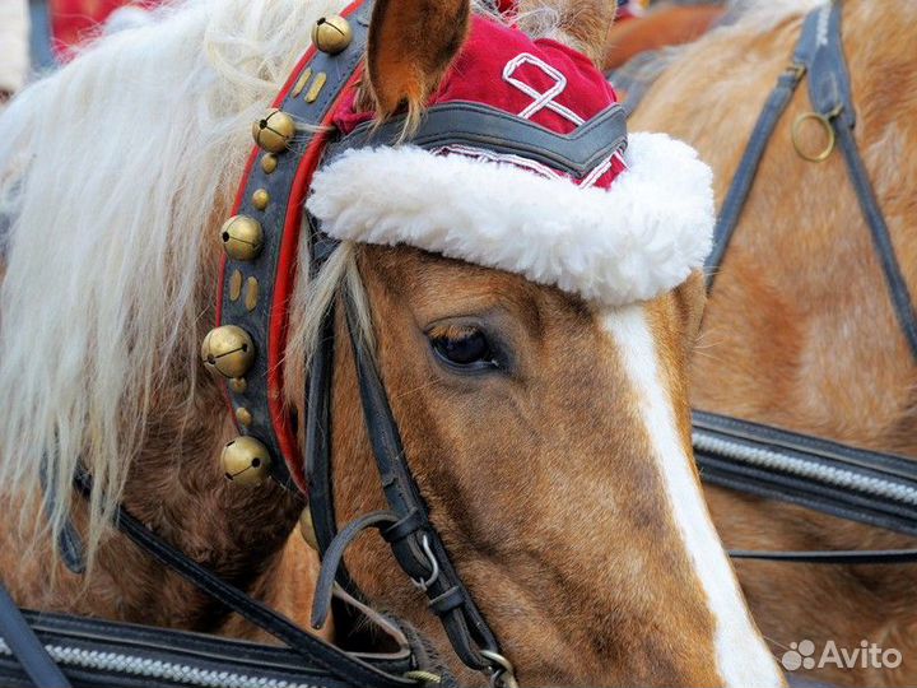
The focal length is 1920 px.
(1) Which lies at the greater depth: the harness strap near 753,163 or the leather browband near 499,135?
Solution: harness strap
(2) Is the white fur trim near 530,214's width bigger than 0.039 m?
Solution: Yes
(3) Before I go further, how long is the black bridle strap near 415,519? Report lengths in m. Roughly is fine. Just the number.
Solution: 0.3
